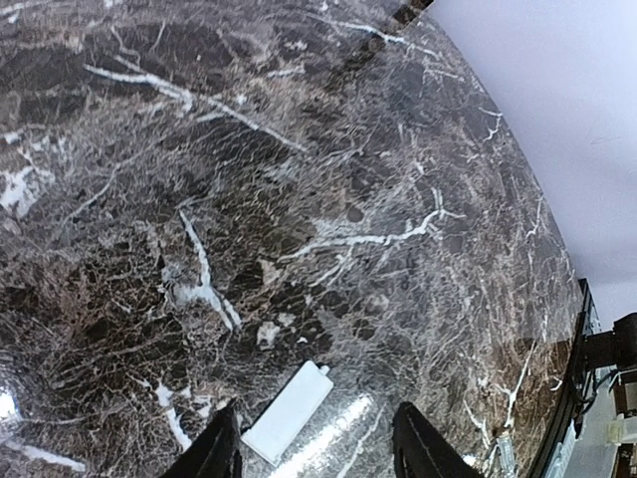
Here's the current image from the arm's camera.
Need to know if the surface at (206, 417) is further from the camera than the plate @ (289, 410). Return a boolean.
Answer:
False
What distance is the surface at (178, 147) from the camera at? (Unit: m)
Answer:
About 0.191 m.
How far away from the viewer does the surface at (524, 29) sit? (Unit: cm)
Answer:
About 50.0 cm.
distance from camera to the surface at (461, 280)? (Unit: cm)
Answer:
About 29.9 cm.
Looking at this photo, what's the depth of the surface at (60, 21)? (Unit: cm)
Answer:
About 16.4 cm.
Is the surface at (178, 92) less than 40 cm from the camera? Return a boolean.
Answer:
True
